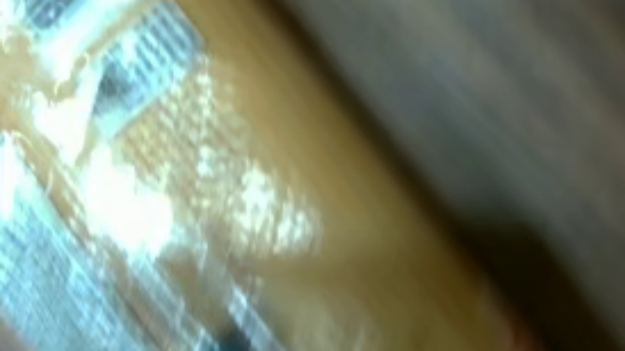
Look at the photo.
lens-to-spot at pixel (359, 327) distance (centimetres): 12.5
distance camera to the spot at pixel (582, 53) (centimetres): 12.8
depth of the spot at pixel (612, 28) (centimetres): 12.6
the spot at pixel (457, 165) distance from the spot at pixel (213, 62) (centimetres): 5.0
